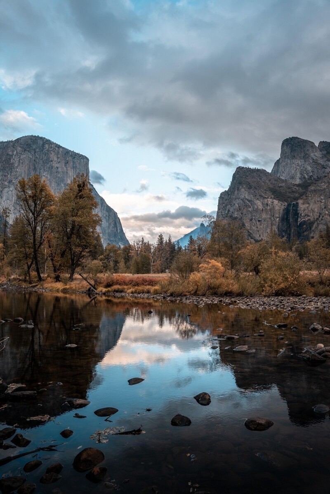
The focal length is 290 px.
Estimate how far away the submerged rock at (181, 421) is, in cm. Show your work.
Edges: (171, 420), (191, 421)
Real size: about 39.6 cm
Size in the image = sqrt((191 - 171)^2 + (421 - 420)^2) = 20 px
Depth = focal length * real size / size in the image = 290 * 39.6 / 20 = 574.2 cm
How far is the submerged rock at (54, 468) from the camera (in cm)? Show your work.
Edges: (46, 468), (62, 468)
Real size: about 22.7 cm
Size in the image = 62 - 46 = 16 px
Depth = focal length * real size / size in the image = 290 * 22.7 / 16 = 411.4 cm
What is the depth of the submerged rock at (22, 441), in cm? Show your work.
Edges: (14, 436), (27, 445)
Real size: about 27.8 cm
Size in the image = sqrt((27 - 14)^2 + (445 - 436)^2) = 16 px
Depth = focal length * real size / size in the image = 290 * 27.8 / 16 = 503.9 cm
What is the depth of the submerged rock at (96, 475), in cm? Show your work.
Edges: (85, 474), (105, 474)
Real size: about 28.3 cm
Size in the image = 105 - 85 = 20 px
Depth = focal length * real size / size in the image = 290 * 28.3 / 20 = 410.4 cm
